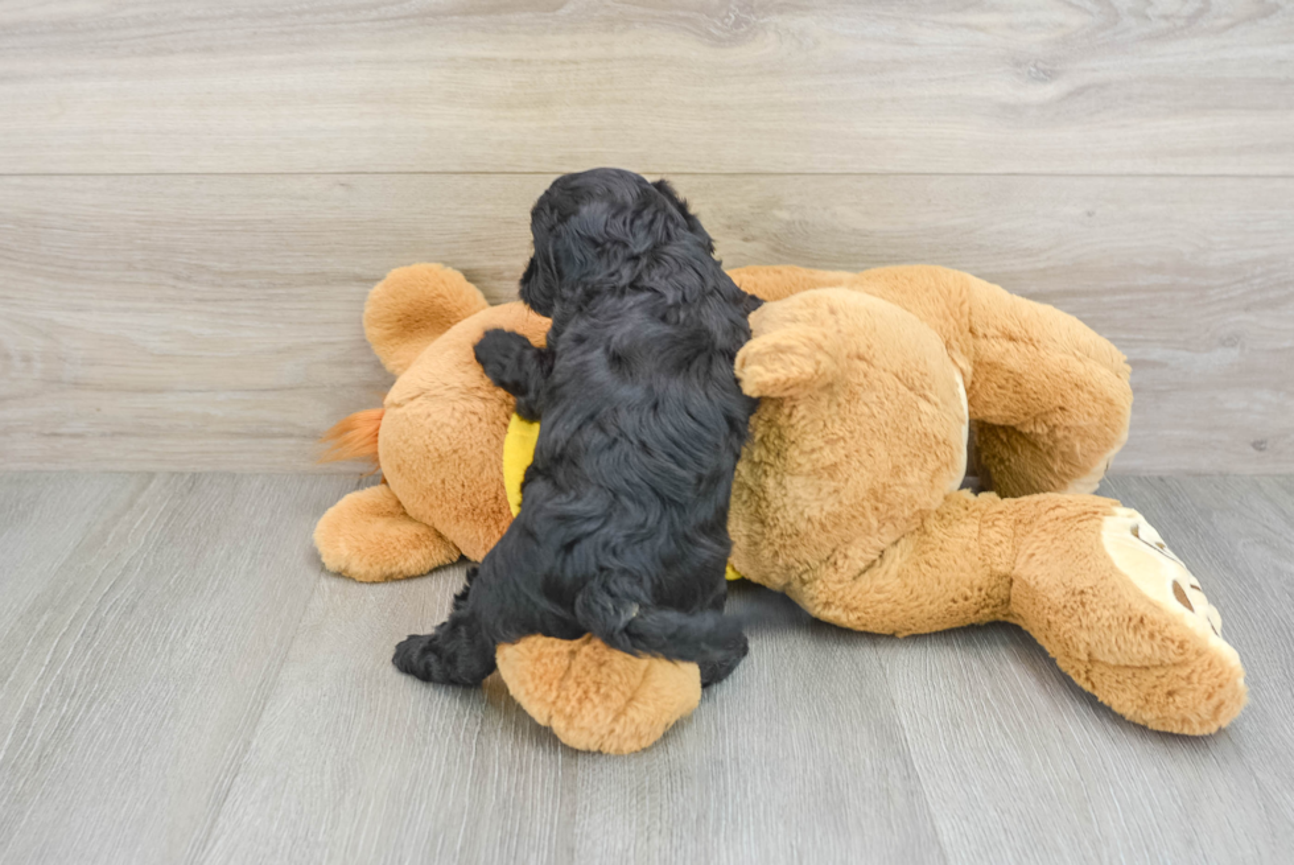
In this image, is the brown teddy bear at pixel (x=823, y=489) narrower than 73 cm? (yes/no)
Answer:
Yes.
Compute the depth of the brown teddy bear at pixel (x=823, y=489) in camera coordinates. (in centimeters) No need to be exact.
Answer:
73
